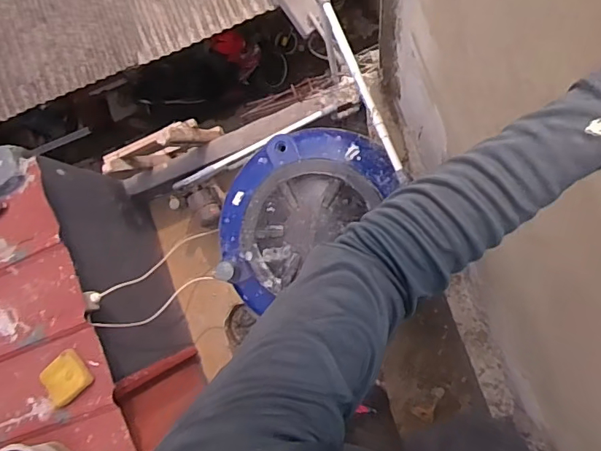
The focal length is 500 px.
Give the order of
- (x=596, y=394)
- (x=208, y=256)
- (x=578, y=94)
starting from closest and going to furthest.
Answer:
(x=578, y=94) → (x=596, y=394) → (x=208, y=256)

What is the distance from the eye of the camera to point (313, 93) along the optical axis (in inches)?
82.04

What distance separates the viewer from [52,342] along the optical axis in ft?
5.14

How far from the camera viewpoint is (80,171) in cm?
179.7

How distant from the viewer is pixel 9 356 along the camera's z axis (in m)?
1.59

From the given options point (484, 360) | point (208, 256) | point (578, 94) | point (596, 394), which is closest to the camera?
point (578, 94)

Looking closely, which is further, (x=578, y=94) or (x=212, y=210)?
(x=212, y=210)

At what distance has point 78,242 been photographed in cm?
189.5

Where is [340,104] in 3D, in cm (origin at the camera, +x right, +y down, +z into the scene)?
(17.0, -51.7, 212.4)

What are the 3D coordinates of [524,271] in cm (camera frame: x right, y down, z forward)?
(53.7, 11.0, 119.3)

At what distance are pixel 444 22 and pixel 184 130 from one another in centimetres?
117.0

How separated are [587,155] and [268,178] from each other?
1157mm

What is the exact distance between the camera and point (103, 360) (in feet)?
4.97

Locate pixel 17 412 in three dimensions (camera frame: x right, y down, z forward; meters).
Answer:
(-0.902, 0.597, 1.584)

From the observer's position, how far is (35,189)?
158.1 centimetres

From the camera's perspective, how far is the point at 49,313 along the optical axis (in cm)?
155.7

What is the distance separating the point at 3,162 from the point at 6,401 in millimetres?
795

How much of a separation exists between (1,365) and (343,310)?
1.66m

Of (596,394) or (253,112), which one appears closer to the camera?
(596,394)

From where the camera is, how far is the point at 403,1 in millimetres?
1295

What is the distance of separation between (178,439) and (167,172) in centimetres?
206.7

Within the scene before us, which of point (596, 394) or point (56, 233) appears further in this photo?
point (56, 233)

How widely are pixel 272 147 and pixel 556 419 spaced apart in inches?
44.46
